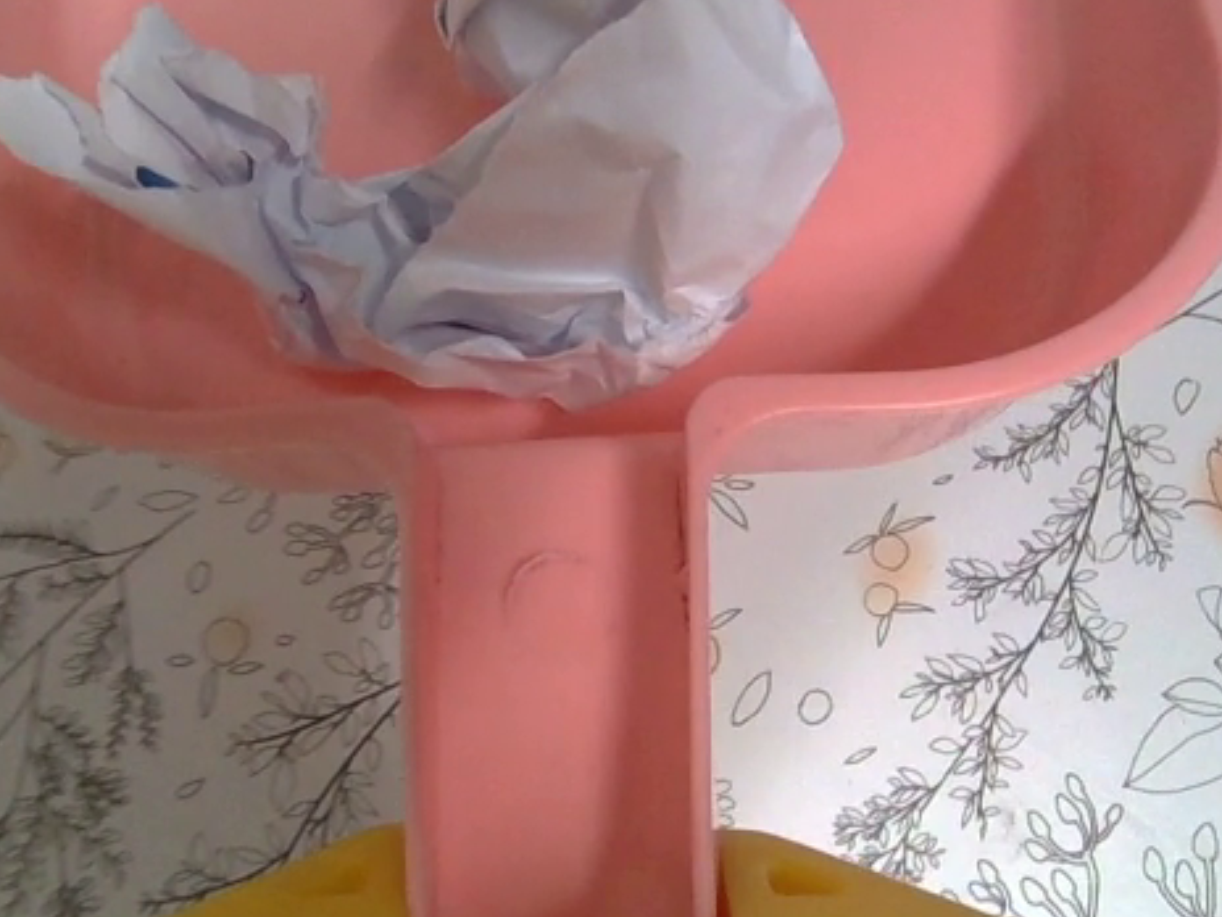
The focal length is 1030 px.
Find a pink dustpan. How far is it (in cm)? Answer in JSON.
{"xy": [1031, 35], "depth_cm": 12.3}
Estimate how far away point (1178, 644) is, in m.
0.18
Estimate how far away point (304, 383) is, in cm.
12.5
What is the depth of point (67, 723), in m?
0.20
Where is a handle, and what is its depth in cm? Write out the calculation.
Position in the image: (551, 581)
Endpoints: (412, 792), (709, 785)
Span in the image = √((709 − 412)² + (792 − 785)²) = 297 px
True span ≈ 2.3 cm
Distance from the camera = focal length × true span ÷ span in the image = 1030 × 2.3 ÷ 297 = 8.0 cm
